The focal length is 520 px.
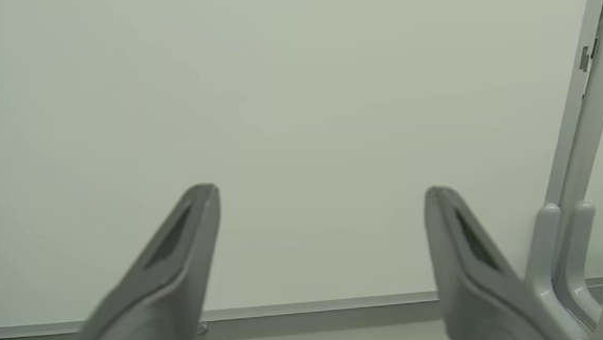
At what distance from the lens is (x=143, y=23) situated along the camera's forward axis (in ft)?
2.06

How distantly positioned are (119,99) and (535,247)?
692 millimetres

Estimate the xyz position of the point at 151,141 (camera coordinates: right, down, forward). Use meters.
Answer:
(-0.197, -0.038, 0.683)

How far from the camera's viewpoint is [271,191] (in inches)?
29.18

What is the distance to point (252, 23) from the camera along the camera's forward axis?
0.65m

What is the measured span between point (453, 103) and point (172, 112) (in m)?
0.39

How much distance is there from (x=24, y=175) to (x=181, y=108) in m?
0.22

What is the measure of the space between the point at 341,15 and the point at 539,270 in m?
0.55

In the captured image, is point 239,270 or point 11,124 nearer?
point 11,124

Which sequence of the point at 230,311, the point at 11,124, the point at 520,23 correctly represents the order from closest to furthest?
1. the point at 11,124
2. the point at 520,23
3. the point at 230,311

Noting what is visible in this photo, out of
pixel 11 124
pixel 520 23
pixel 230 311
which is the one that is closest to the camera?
pixel 11 124

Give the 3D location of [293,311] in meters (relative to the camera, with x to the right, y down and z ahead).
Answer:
(-0.012, 0.228, 0.827)

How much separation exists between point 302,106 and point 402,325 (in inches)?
17.34

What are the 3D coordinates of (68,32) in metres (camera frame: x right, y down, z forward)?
(-0.277, -0.165, 0.615)

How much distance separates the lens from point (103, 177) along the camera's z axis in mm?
690

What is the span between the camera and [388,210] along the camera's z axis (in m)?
0.79

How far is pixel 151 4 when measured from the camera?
2.036 feet

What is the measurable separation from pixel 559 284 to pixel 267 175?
0.54 meters

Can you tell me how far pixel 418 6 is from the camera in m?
0.68

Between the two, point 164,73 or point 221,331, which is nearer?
point 164,73

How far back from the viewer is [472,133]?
2.511 feet

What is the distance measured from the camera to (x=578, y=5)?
72.1 cm

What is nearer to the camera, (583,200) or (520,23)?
(520,23)
